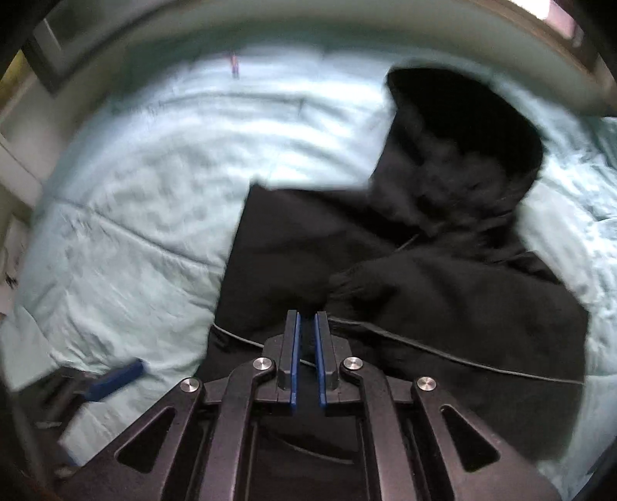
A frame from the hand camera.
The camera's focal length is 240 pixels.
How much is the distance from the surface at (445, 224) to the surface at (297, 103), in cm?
30.4 cm

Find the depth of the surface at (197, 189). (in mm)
304 mm

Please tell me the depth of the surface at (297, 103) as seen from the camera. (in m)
0.344 m

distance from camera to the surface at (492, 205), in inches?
8.9 in

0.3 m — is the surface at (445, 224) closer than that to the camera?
yes

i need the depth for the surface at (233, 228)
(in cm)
27.3 cm

